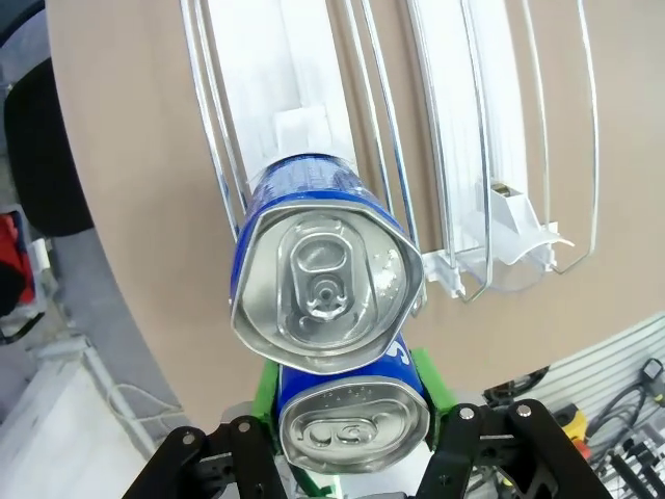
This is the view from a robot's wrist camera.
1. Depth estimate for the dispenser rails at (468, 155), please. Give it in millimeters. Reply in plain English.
About 224 mm.
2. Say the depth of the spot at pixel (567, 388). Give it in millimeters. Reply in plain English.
Approximately 557 mm.
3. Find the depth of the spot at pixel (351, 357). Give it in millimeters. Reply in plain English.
About 107 mm.
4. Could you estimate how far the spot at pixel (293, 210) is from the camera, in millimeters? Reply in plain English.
It's about 88 mm away.
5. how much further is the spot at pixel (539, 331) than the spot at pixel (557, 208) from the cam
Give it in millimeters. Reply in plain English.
By about 49 mm.
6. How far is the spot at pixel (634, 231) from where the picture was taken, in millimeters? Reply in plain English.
About 277 mm.
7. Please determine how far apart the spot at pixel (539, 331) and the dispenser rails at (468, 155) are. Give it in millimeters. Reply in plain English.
About 181 mm, straight-line.
